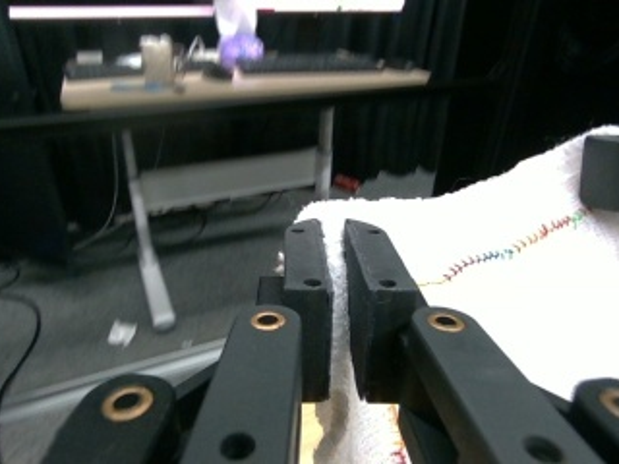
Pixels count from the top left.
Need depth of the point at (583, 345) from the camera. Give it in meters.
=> 0.114m
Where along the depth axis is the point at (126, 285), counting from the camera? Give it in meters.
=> 1.498m
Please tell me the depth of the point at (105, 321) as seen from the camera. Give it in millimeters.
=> 1332mm
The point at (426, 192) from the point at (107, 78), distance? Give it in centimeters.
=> 173.0cm
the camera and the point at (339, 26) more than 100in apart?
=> no
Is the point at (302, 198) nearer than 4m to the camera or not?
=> yes
